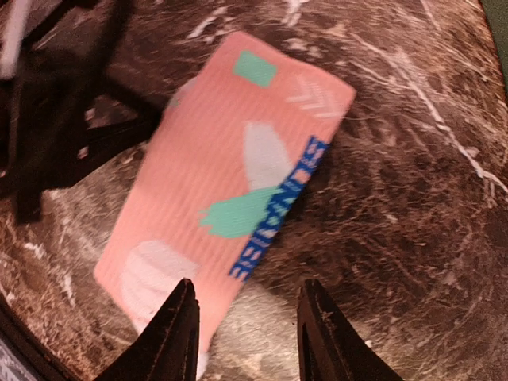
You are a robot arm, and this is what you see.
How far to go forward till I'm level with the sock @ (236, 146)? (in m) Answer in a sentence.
Along the gripper's pointing direction, the sock @ (236, 146) lies ahead of the fingertips by 0.083 meters.

